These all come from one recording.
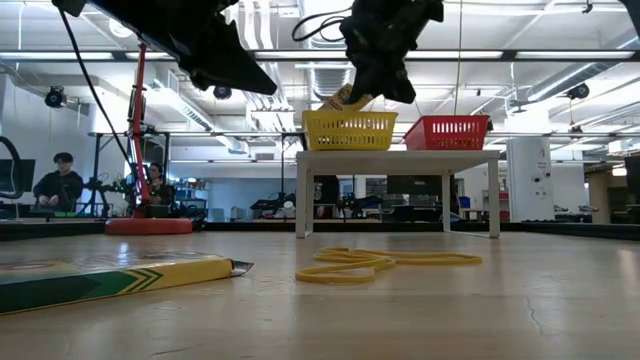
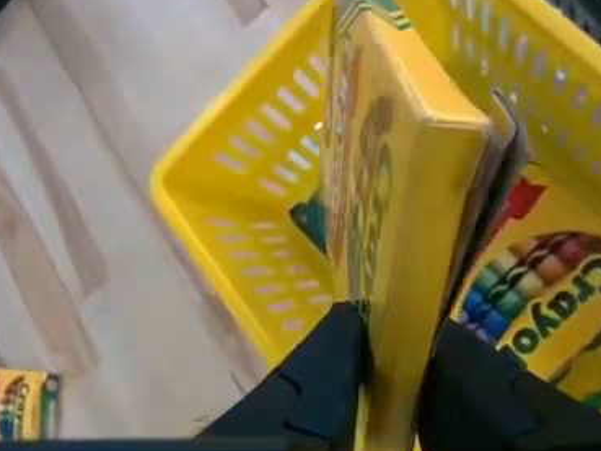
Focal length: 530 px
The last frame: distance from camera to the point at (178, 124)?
408 mm
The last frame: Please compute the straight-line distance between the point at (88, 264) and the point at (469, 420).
404 mm
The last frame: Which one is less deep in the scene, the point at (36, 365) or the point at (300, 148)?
the point at (300, 148)
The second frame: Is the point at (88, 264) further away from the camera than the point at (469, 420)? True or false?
true
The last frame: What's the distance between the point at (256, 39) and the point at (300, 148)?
237 mm
